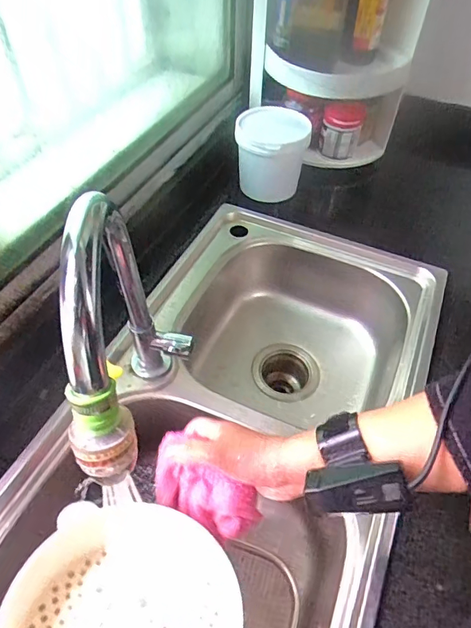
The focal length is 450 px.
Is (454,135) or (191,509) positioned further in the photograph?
(454,135)

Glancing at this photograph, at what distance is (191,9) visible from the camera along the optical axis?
857mm

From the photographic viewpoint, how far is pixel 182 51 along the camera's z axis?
0.950 meters

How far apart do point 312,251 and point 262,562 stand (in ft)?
1.533

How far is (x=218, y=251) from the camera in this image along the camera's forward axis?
748 millimetres

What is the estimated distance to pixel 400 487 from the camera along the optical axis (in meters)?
0.304

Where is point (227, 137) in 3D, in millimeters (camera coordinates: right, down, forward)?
(-15, -309, 784)

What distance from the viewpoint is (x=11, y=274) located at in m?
0.509

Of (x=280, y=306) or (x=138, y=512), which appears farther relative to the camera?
(x=280, y=306)

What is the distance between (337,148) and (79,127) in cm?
51.5

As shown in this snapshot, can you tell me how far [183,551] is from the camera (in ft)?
1.509

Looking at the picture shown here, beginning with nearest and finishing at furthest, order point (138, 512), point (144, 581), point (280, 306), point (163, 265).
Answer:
point (144, 581)
point (138, 512)
point (163, 265)
point (280, 306)

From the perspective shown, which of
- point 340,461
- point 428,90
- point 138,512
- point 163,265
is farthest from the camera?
point 428,90

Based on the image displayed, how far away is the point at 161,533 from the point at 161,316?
0.280 m

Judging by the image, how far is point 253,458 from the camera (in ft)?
1.232

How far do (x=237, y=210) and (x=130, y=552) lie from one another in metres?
0.543

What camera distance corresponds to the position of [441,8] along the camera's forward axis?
641mm

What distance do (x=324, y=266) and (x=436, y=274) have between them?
19.9 cm

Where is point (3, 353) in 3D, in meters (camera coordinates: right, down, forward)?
(-0.271, 0.047, 0.524)

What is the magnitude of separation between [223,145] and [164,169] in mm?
131

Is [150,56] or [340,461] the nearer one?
[340,461]

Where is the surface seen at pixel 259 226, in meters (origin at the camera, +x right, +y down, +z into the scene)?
(0.042, -0.150, 0.764)

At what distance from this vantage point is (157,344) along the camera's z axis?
1.707ft
